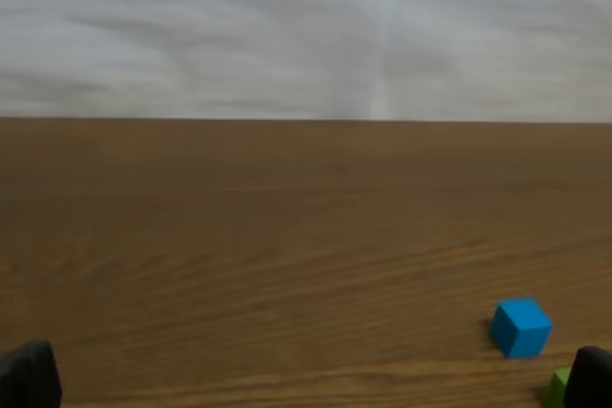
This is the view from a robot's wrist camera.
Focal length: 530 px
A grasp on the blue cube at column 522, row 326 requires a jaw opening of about 3.6cm.
